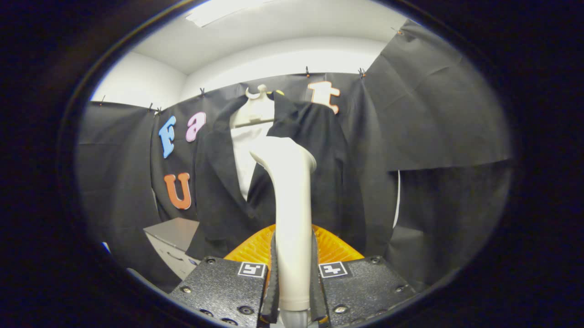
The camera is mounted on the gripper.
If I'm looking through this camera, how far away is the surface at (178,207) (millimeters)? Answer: 775
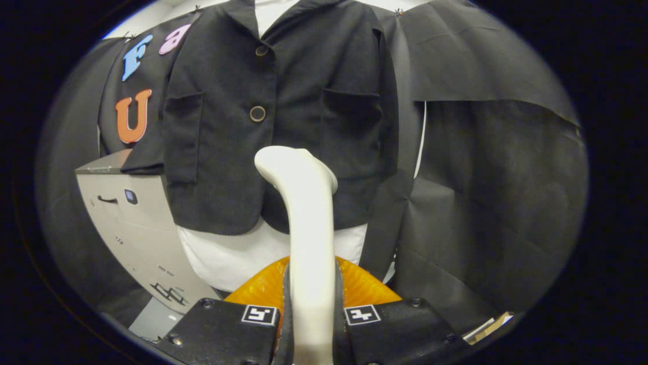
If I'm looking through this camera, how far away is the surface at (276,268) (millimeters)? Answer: 113
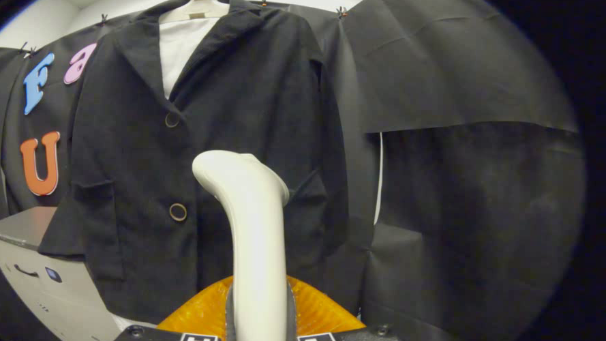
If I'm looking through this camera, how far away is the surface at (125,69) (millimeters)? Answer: 193
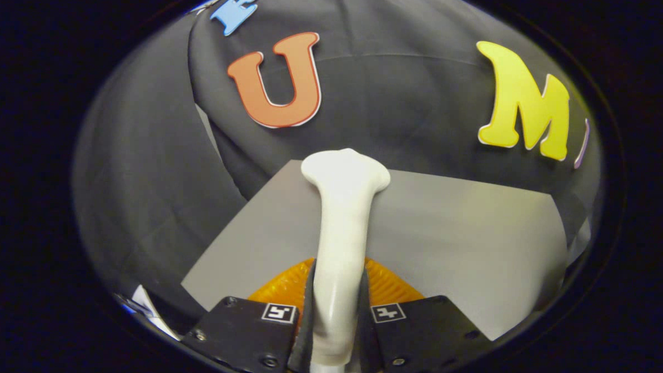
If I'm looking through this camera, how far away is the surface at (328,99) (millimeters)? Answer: 358
